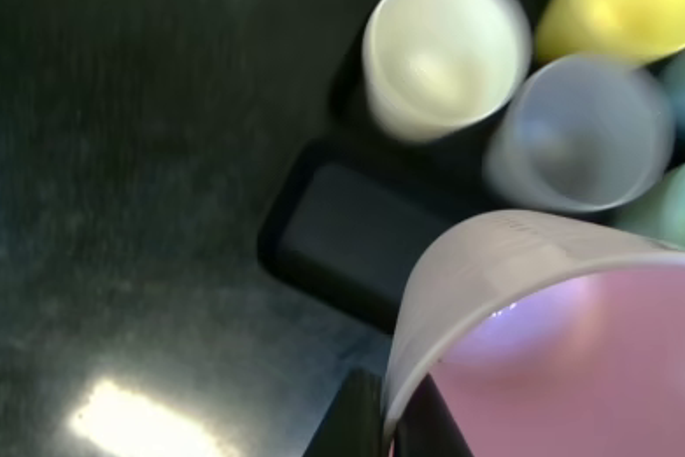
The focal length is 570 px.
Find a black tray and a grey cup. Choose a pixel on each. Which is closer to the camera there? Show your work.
Black tray: pixel (333, 239), depth ≈ 33.9 cm
Grey cup: pixel (579, 128), depth ≈ 28.9 cm
Comparison: 28.9 < 33.9
Closer to the camera: grey cup
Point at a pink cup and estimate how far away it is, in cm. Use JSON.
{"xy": [650, 387], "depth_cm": 12.7}
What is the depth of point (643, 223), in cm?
29.1
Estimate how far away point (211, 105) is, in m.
0.340
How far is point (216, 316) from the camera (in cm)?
33.0
